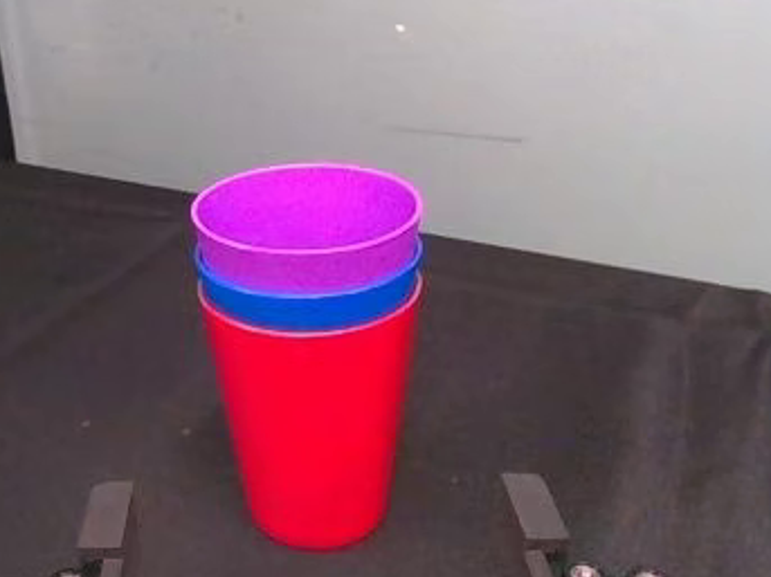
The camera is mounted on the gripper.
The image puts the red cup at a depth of 23.8 centimeters.
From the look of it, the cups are 26.5 centimeters from the camera.
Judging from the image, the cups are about 11.6 centimeters long.
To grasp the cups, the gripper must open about 5.3 centimeters.
